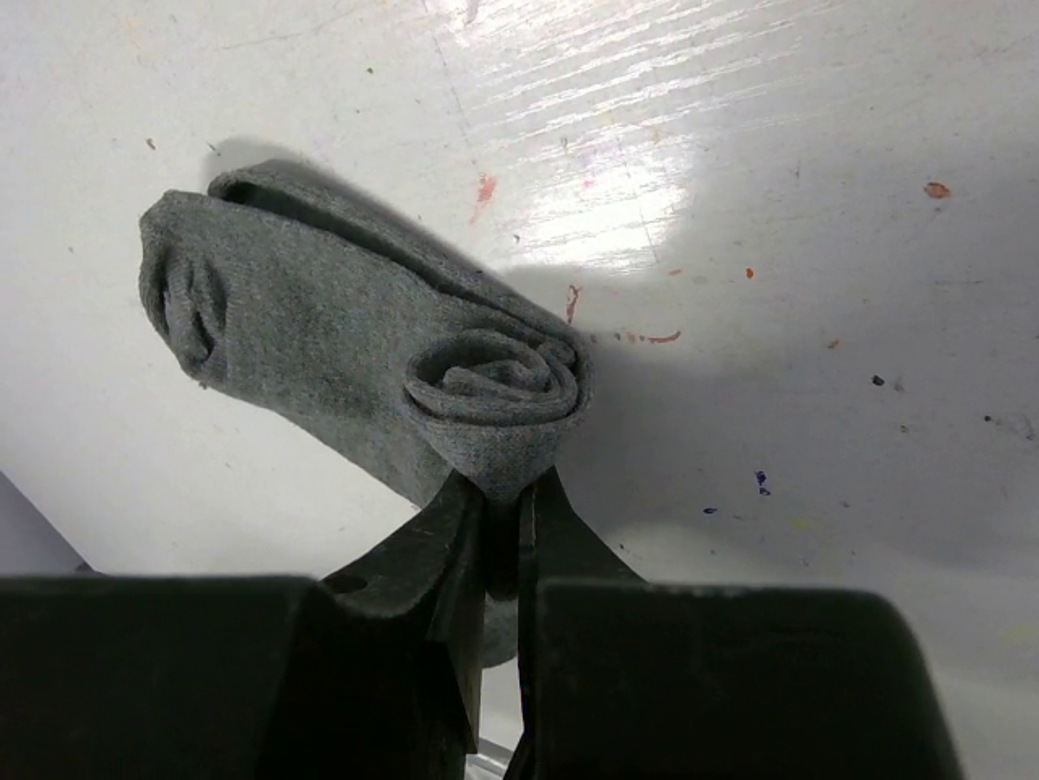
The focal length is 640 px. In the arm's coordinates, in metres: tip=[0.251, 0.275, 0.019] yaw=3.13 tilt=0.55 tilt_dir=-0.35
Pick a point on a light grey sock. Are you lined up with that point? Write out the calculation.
Light grey sock: pixel (294, 299)
Spot straight below the gripper: (532, 438)
Gap right in the picture ≈ -0.060 m
Gap up in the picture ≈ 0.027 m
Picture right, in the arm's axes = (cos(yaw), sin(yaw)) = (cos(3.13), sin(3.13)) = (-1.000, 0.012)
Picture up, in the arm's axes = (-sin(yaw), cos(yaw)) = (-0.012, -1.000)
Move = gap right × picture right + gap up × picture up = -0.060 × (-1.000, 0.012) + 0.027 × (-0.012, -1.000) = (0.060, -0.028) m
Target = tip + move = (0.251, 0.275) + (0.060, -0.028) = (0.311, 0.247) m
Distance to move = √(0.060² + (-0.028)²) = 0.066 m
Lined up (within 0.02 m)? 0.066 ≥ 0.02, so no
